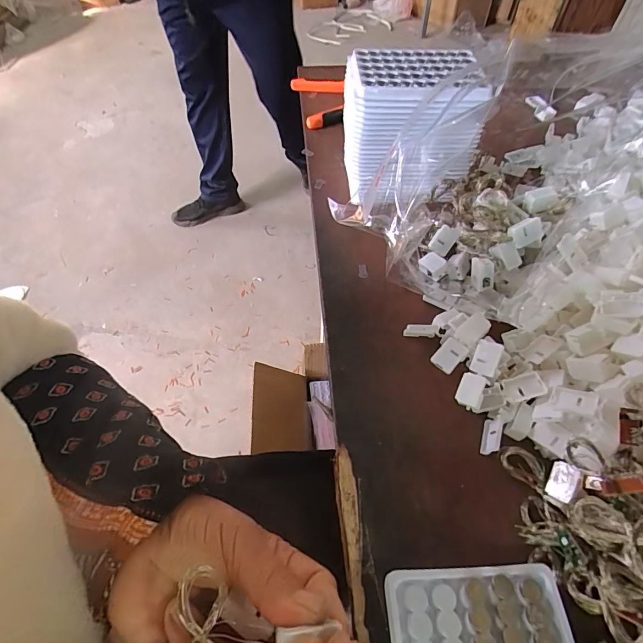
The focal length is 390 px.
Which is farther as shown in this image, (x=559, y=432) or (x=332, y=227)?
(x=332, y=227)

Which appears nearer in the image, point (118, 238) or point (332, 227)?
point (332, 227)

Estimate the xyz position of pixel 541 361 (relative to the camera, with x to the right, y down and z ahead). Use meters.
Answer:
(0.173, 0.032, 0.305)

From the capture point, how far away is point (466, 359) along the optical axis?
1.066 ft

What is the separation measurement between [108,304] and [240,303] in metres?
0.44

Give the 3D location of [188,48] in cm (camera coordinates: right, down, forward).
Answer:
(-35.1, -71.9, 101.5)

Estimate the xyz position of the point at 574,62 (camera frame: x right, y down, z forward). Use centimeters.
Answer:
(42.5, -43.5, 64.9)

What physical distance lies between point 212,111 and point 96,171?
79.9cm

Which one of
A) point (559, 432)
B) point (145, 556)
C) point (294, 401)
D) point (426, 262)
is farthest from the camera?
point (294, 401)

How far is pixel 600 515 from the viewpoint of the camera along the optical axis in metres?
0.23

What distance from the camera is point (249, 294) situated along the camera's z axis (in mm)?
1293

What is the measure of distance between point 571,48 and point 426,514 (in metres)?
0.78

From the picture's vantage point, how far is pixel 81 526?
0.19 m

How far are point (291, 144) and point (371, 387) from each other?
123.3 cm

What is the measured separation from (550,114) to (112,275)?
52.34 inches

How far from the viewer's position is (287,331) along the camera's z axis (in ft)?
3.97

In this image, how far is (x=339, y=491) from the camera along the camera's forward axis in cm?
27.4

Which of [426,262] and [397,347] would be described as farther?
[426,262]

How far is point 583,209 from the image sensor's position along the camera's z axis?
357 mm

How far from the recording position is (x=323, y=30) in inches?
92.98

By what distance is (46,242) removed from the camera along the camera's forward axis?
1.46 metres

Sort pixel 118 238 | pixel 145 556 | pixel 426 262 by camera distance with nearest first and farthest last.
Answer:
pixel 145 556, pixel 426 262, pixel 118 238

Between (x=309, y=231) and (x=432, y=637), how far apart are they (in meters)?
1.39
